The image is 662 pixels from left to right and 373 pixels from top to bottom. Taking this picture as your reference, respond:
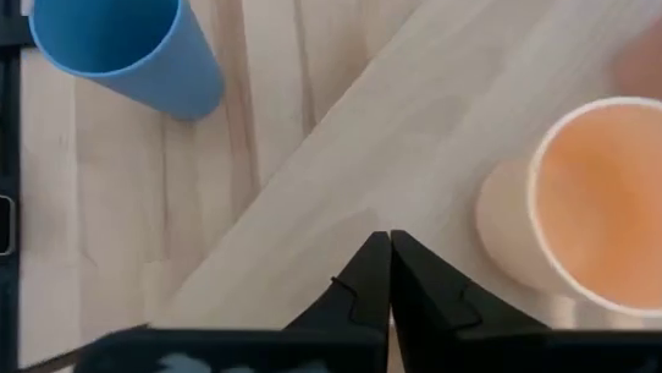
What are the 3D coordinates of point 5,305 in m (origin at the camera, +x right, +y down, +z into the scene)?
(-0.235, 0.085, 0.296)

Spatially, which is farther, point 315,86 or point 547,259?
point 315,86

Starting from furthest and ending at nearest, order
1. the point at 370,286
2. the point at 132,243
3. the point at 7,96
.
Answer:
the point at 7,96 → the point at 132,243 → the point at 370,286

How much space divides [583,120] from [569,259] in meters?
0.087

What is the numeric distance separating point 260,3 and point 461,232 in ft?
0.783

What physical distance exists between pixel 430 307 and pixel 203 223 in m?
0.254

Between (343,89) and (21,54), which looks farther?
(21,54)

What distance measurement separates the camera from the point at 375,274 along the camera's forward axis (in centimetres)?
7.6

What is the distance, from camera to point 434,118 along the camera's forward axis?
25.0 cm

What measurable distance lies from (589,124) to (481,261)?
101 millimetres

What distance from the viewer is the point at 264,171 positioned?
297mm

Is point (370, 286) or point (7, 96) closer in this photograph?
point (370, 286)

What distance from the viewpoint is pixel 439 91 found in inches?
9.96

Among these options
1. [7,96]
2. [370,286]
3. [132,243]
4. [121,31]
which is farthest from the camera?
[7,96]

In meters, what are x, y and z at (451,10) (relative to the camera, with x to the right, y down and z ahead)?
(0.082, -0.119, 0.261)

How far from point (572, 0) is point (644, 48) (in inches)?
2.38

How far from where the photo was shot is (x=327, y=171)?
0.250 metres

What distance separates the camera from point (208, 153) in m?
0.303

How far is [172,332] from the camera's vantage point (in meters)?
0.036

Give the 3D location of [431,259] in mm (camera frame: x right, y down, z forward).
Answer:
(22, 16, 84)

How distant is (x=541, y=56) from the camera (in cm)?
25.2

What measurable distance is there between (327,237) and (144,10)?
18.9 cm

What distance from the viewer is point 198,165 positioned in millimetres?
302
